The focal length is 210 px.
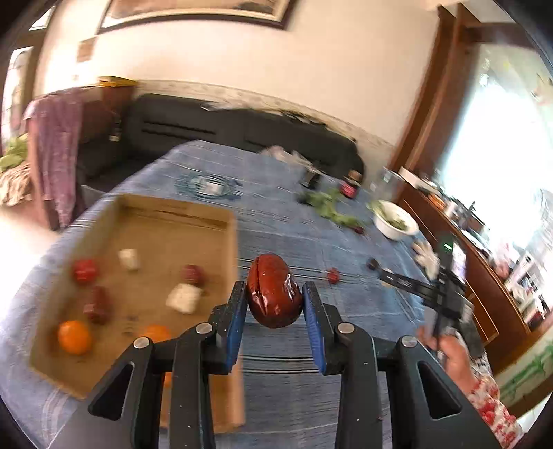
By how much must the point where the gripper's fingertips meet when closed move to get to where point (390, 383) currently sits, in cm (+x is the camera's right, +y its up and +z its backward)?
(4.5, -2.4, 7.3)

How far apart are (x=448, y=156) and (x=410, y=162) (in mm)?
305

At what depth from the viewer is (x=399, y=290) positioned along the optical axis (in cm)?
36.2

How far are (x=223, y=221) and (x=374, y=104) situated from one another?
1683mm

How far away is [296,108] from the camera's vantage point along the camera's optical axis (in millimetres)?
1406

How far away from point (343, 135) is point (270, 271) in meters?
1.682

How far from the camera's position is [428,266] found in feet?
1.469

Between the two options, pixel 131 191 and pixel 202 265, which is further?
pixel 131 191

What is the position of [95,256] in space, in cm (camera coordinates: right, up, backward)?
(-24.6, -3.3, -21.2)

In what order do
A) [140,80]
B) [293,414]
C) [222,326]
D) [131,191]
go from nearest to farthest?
[222,326]
[293,414]
[131,191]
[140,80]

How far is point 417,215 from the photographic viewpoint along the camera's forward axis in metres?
0.980

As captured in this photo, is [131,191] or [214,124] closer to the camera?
[131,191]

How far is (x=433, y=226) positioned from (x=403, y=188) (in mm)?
449

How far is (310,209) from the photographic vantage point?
52.0cm

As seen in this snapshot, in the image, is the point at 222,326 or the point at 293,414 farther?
the point at 293,414

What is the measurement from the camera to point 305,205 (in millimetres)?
526

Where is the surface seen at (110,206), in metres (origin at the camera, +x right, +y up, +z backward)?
(-0.256, 0.040, -0.256)

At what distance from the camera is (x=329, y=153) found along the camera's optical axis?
1390mm

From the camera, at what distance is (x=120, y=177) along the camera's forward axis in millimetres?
1010

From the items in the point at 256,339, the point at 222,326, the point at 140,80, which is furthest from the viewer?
the point at 140,80

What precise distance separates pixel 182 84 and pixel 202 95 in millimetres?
211

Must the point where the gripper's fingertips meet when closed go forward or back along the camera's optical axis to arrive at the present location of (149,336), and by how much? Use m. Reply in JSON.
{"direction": "forward", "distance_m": 0.019}

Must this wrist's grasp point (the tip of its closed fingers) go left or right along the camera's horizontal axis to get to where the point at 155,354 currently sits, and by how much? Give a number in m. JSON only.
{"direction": "left", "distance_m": 0.046}

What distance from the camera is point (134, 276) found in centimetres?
22.0

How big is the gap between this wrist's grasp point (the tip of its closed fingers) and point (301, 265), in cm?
22.2

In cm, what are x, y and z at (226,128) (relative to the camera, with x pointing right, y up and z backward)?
(-32.1, 68.8, -126.6)

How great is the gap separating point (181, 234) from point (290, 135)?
4.053 feet
